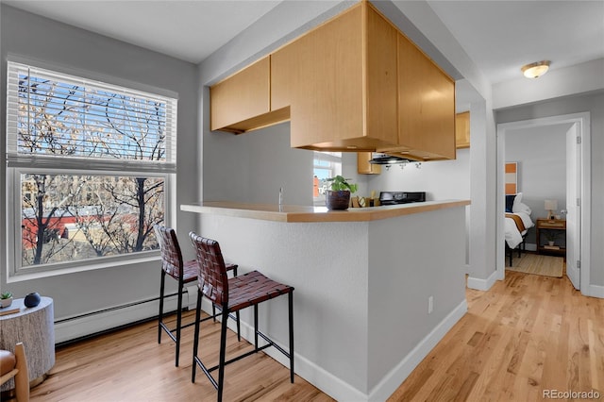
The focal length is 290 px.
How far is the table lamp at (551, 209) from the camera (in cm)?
552.7
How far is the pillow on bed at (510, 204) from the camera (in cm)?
592.6
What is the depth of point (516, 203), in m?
5.87
